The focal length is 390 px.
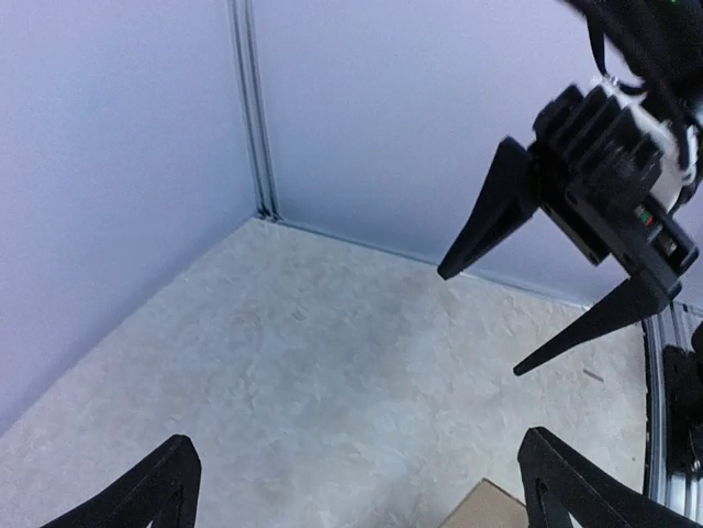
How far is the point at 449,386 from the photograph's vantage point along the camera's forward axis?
1.359 feet

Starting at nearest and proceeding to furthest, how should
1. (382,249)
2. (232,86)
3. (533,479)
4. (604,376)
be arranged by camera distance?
1. (533,479)
2. (604,376)
3. (232,86)
4. (382,249)

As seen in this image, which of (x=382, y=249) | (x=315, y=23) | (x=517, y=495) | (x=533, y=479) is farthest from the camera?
(x=382, y=249)

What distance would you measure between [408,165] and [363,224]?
0.155m

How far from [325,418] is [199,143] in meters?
0.467

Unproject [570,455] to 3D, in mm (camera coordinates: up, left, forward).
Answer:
(-44, -51, 73)

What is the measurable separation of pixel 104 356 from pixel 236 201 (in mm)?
377

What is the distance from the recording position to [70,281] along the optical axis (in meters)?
0.432

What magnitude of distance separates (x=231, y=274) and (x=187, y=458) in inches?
20.55

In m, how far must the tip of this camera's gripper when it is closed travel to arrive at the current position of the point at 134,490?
0.057

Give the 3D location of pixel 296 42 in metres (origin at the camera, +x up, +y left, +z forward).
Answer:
(0.359, 0.092, 0.554)

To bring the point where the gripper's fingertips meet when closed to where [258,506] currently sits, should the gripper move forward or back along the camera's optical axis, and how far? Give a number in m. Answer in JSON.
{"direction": "forward", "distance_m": 0.215}

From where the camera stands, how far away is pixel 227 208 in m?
0.691

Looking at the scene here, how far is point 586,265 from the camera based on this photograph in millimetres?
531

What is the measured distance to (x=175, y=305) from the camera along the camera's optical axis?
1.758 ft

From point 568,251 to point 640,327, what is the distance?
0.164 meters

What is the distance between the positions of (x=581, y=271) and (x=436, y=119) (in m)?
0.326

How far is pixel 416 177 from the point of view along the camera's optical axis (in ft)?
1.968

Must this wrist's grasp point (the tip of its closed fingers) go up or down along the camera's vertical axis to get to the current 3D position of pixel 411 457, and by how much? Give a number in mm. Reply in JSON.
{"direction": "down", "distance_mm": 139}

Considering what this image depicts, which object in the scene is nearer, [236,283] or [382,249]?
[236,283]

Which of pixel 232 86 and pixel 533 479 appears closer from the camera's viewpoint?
pixel 533 479

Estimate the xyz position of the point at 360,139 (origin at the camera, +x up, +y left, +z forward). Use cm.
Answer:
(20.3, -1.3, 60.7)

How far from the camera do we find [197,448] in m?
0.357

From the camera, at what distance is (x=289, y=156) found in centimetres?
70.0

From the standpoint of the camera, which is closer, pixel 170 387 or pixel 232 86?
pixel 170 387

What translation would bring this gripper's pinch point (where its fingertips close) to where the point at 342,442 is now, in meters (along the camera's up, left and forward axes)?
(-0.129, 0.012, 0.272)

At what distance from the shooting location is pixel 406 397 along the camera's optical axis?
0.405 metres
